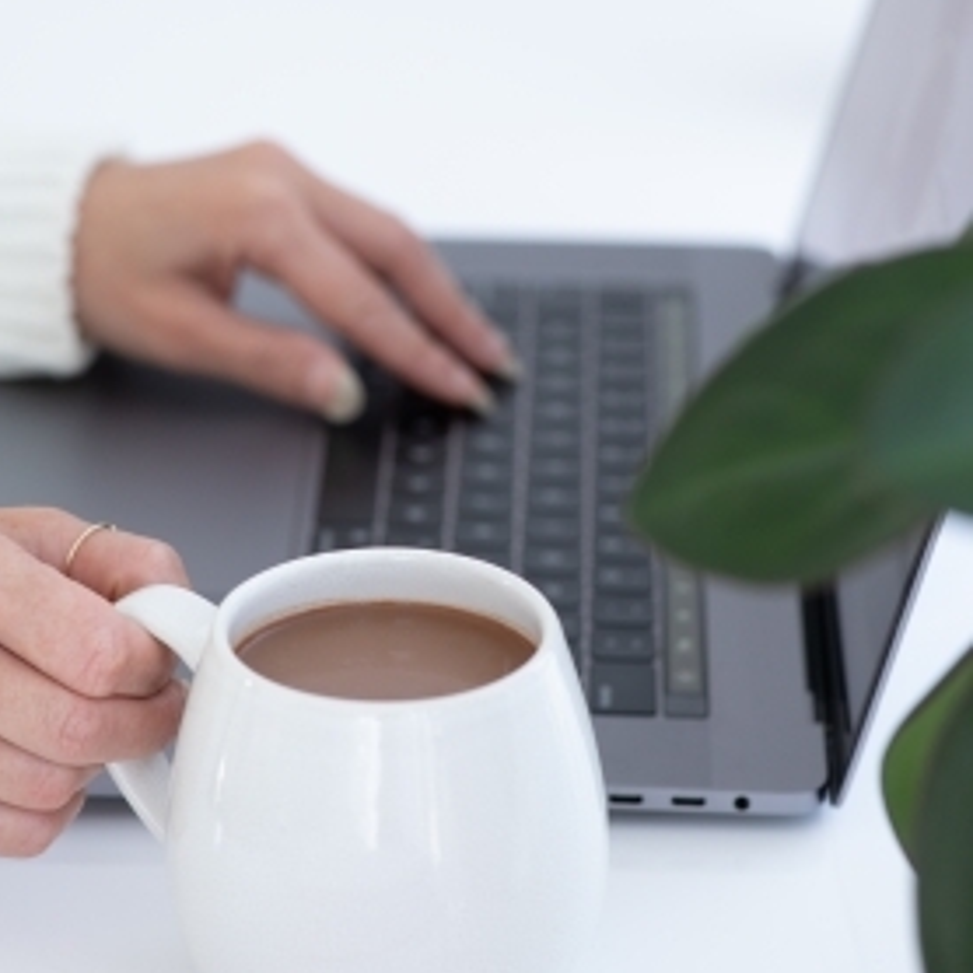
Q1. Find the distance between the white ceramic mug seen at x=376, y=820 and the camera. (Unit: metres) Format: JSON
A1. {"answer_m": 0.730}

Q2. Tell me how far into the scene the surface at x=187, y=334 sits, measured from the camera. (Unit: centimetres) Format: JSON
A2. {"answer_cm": 104.0}

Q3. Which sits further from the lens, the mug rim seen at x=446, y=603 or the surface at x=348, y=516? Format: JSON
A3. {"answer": "surface at x=348, y=516"}

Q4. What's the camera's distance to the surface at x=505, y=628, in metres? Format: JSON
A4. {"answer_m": 0.775}

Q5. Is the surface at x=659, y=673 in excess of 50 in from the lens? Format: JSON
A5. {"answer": false}

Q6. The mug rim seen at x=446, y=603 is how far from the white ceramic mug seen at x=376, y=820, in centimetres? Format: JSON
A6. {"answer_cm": 6.9}

